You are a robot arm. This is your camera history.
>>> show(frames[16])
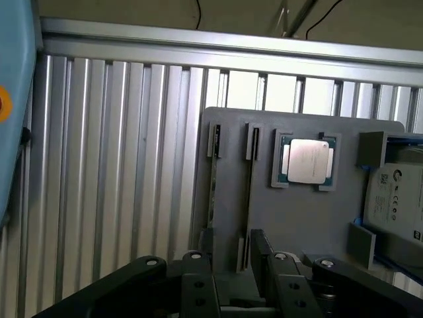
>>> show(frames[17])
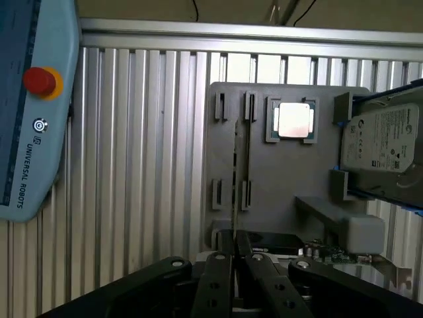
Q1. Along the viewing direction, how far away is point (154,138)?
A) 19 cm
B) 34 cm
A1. B)

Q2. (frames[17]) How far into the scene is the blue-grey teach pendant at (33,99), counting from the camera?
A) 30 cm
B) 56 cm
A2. A)

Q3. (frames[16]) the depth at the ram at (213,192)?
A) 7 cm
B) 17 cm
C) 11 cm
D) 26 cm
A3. D)

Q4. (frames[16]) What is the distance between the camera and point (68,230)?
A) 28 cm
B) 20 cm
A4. A)

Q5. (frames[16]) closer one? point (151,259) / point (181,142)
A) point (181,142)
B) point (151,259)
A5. B)

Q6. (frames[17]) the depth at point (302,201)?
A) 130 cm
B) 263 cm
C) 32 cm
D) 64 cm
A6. C)

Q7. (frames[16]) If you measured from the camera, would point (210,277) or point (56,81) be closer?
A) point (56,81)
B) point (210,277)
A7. B)

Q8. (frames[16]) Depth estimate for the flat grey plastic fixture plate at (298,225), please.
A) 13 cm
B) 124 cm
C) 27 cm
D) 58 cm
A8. C)

